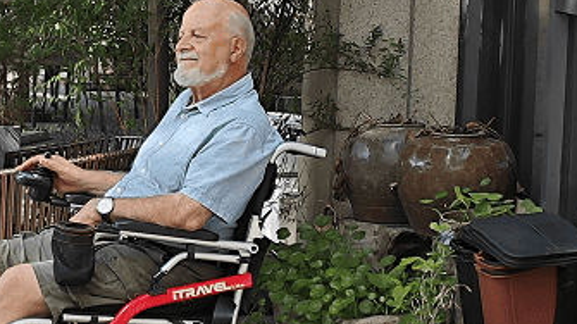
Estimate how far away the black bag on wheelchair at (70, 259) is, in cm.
439.5
